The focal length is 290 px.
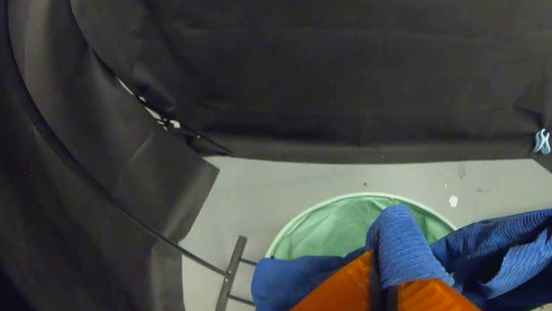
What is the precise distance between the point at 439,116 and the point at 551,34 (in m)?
0.43

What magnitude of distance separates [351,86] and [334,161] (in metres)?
0.47

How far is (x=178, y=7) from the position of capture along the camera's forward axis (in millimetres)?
517

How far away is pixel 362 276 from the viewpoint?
0.12 meters

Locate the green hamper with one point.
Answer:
[328,225]

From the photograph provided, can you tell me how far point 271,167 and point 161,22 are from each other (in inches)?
31.02

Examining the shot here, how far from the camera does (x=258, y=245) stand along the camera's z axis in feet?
3.39

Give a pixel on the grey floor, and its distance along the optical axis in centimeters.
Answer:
(493, 184), 98.5 centimeters

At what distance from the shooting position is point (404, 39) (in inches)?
20.09

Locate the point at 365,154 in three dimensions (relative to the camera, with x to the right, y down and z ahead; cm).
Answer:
(32.5, -0.2, 101.0)

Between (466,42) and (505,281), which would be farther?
(466,42)

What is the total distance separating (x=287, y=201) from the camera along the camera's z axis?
1113mm

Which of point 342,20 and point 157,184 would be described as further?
point 157,184

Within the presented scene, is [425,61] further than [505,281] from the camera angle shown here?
Yes

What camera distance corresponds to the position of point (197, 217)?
3.695 ft

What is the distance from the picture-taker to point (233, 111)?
2.790 ft

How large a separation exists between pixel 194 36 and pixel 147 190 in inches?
21.14

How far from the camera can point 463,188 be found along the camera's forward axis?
1011mm

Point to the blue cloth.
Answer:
(502, 251)

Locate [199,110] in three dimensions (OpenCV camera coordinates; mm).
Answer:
(-245, -149, 867)
